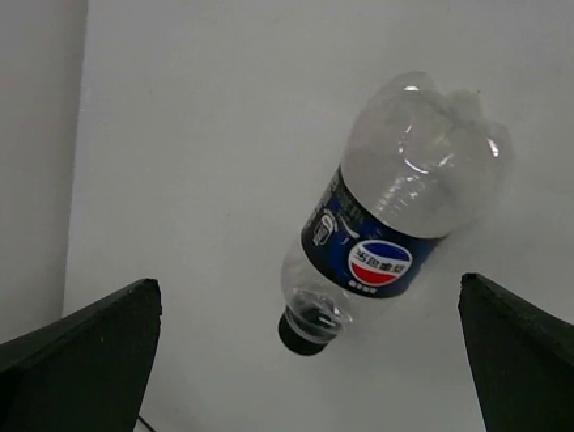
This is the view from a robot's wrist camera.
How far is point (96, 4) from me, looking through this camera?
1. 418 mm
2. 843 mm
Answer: 1. 418 mm
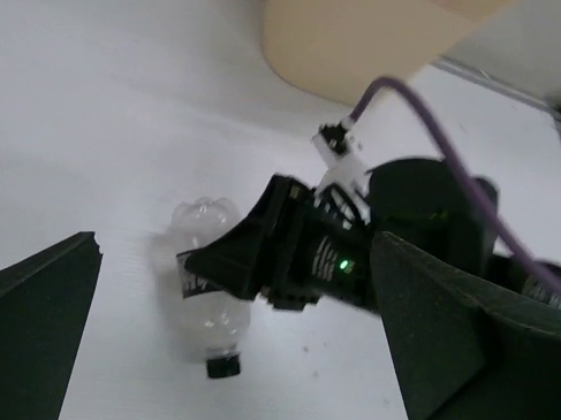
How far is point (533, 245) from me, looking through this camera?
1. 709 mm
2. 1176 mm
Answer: 1. 709 mm
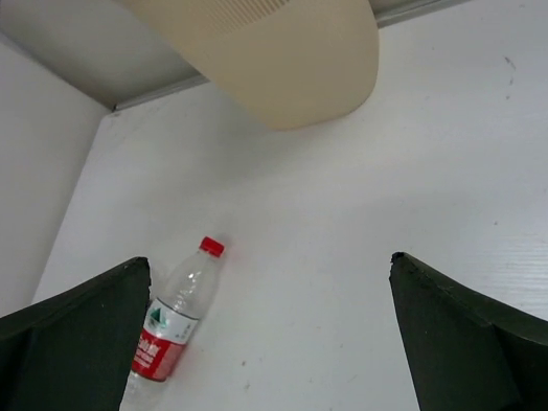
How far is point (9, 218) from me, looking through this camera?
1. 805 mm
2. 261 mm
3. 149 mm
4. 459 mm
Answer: 1. 805 mm
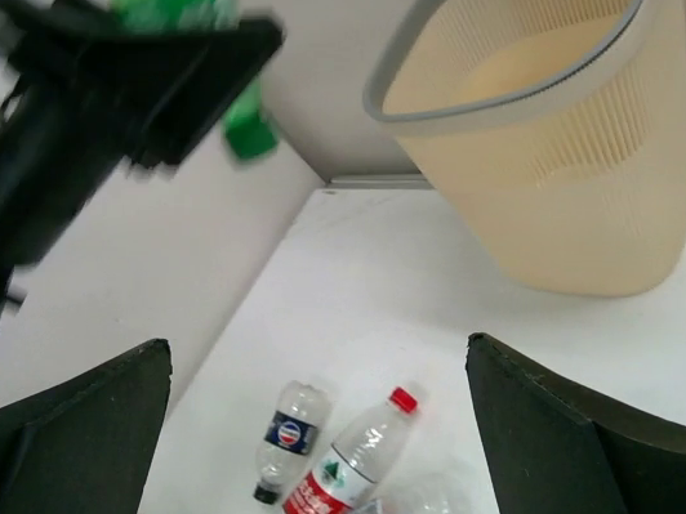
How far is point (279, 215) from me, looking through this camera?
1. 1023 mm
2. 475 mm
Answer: 1. 1023 mm
